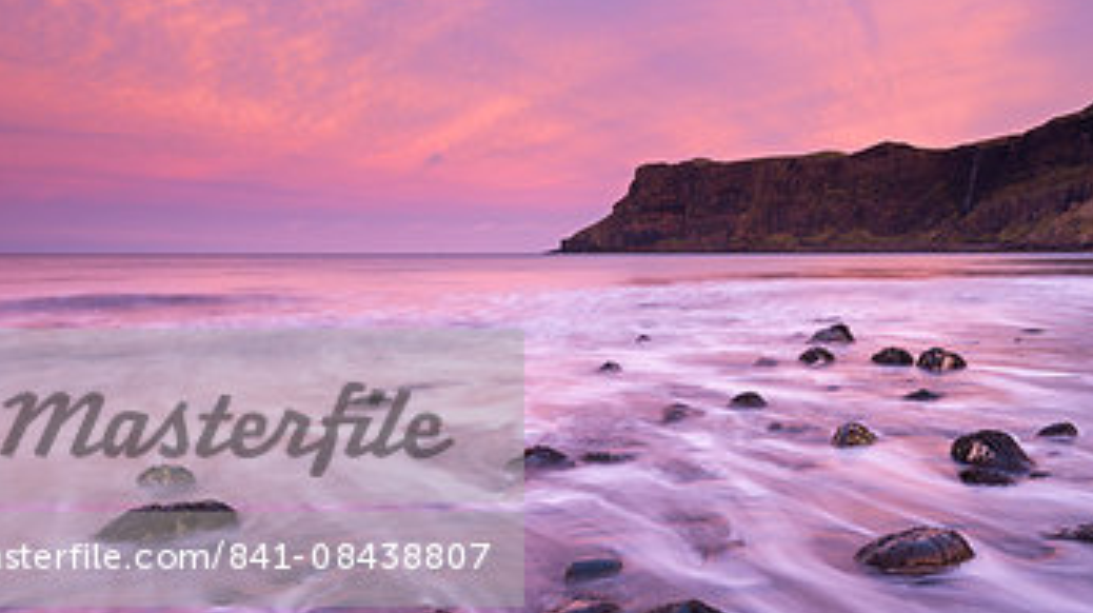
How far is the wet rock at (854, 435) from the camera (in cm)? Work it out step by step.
Edge pixels: (830, 440), (878, 436)
Real size ≈ 35.2 cm
Size in the image = √((878 - 830)² + (440 - 436)²) = 48 px
Focal length ≈ 710 px
Depth = focal length × real size / size in the image = 710 × 35.2 / 48 = 520.7 cm
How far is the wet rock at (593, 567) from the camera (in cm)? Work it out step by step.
Edge pixels: (564, 572), (623, 564)
Real size ≈ 26.8 cm
Size in the image = √((623 - 564)² + (572 - 564)²) = 60 px
Depth = focal length × real size / size in the image = 710 × 26.8 / 60 = 317.1 cm
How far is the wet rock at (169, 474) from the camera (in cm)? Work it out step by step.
Edge pixels: (136, 477), (195, 478)
Real size ≈ 38.3 cm
Size in the image = √((195 - 136)² + (478 - 477)²) = 59 px
Depth = focal length × real size / size in the image = 710 × 38.3 / 59 = 460.9 cm
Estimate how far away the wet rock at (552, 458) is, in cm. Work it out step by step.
Edge pixels: (522, 460), (573, 460)
Real size ≈ 35.6 cm
Size in the image = 573 - 522 = 51 px
Depth = focal length × real size / size in the image = 710 × 35.6 / 51 = 495.6 cm
